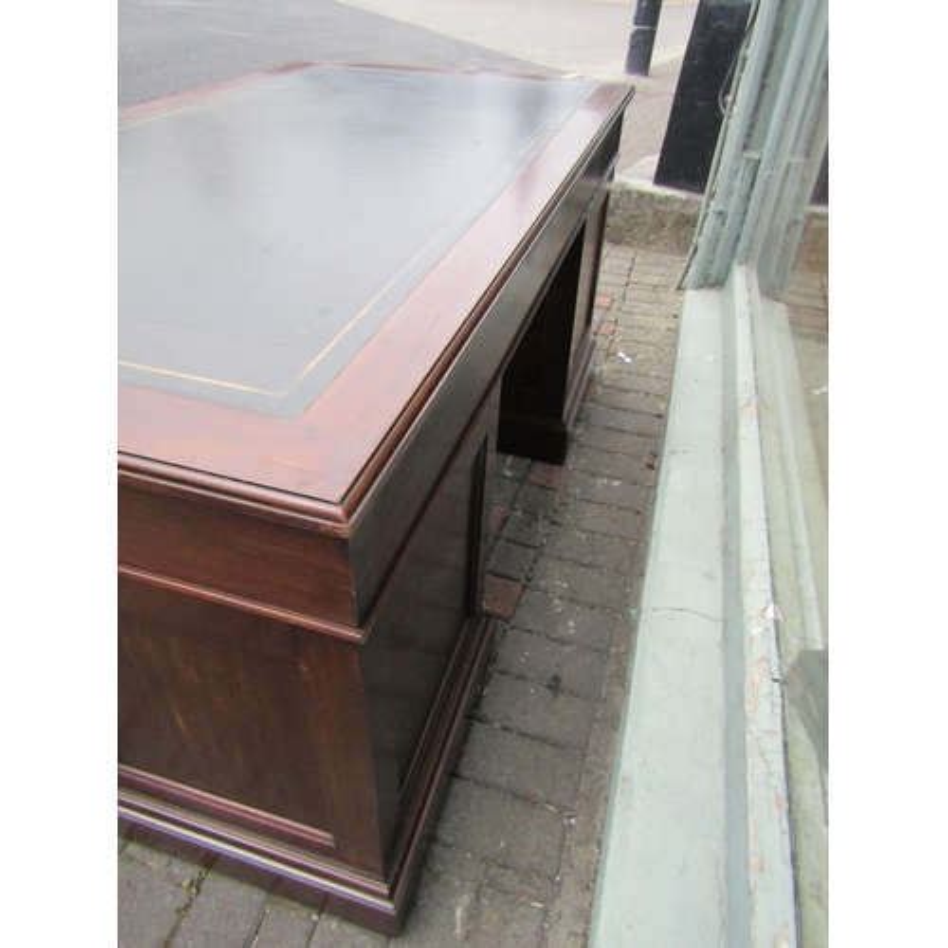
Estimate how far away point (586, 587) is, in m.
2.221
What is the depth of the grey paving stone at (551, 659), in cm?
197.6
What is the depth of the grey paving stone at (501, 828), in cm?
160.3
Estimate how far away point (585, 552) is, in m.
2.344
